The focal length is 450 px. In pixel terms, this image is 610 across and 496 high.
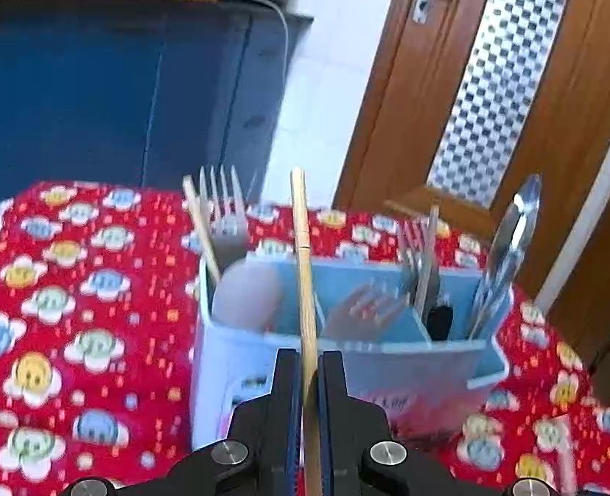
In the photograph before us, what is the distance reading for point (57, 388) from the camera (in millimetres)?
254

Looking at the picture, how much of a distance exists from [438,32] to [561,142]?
0.560 m

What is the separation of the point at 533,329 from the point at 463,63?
119.3cm

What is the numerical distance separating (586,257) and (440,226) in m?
1.001

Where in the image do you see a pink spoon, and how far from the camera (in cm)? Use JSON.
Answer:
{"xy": [245, 292], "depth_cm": 17.7}

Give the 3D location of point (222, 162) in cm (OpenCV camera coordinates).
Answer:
(-25.2, -26.1, 136.6)

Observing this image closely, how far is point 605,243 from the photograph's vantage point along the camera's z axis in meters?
1.188

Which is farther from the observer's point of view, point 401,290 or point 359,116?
point 359,116

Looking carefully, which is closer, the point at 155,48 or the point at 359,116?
the point at 155,48

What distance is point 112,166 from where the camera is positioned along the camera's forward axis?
34.81 inches

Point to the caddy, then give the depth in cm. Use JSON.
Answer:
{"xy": [360, 366], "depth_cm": 20.9}

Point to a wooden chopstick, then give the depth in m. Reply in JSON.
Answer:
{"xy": [303, 273], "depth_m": 0.141}

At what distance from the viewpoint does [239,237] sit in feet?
0.763

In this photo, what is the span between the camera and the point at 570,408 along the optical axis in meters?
0.347

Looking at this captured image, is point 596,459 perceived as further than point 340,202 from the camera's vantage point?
No

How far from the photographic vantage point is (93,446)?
0.738 feet

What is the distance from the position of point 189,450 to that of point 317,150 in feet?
4.919

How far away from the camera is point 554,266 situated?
4.960 ft

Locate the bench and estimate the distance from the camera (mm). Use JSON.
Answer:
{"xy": [65, 332], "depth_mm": 287}

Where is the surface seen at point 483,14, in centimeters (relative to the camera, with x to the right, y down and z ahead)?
(58.5, -76.9, 127.5)

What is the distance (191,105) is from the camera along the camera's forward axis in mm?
1078
